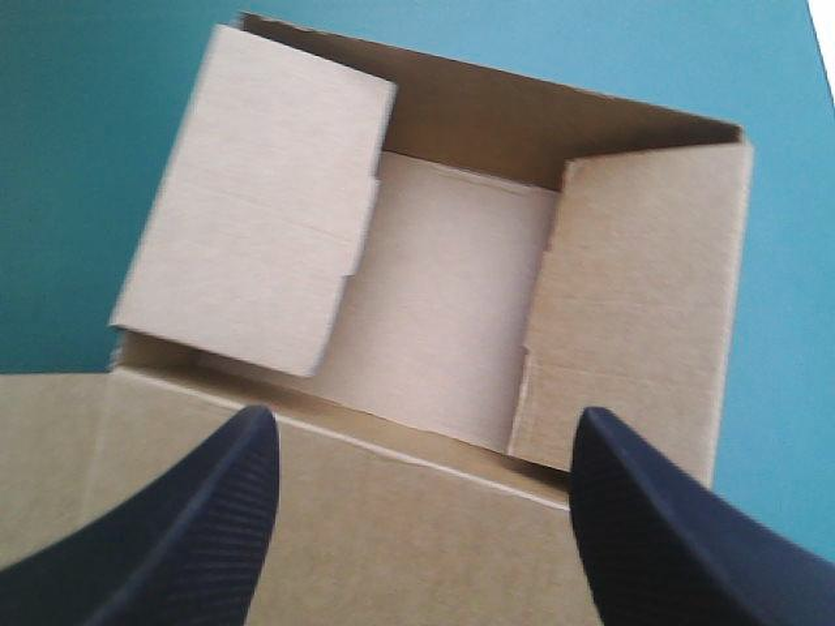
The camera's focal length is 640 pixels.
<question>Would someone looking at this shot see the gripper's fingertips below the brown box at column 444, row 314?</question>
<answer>Yes.</answer>
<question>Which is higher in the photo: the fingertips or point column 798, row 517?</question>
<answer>In the photo, the fingertips appear higher than point column 798, row 517.</answer>
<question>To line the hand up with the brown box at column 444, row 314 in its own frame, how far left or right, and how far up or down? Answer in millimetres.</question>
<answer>Go 16 millimetres right and 93 millimetres down.</answer>
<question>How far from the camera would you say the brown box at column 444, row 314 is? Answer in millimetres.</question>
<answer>The depth is 415 millimetres.</answer>
